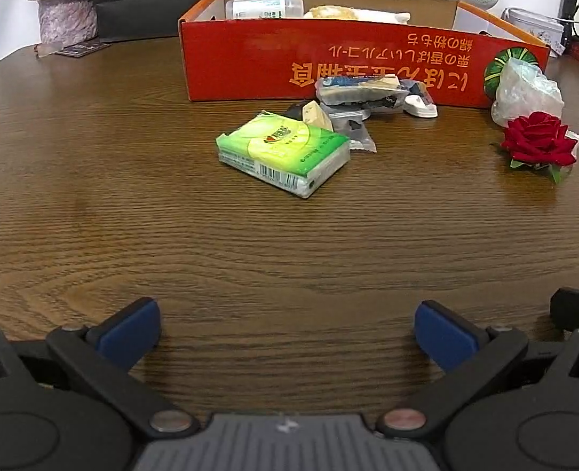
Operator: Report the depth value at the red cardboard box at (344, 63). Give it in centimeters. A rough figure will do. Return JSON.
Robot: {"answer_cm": 30}
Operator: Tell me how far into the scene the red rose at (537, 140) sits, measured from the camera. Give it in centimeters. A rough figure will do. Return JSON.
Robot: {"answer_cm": 23}
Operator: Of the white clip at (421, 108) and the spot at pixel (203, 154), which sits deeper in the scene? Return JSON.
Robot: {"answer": "white clip at (421, 108)"}
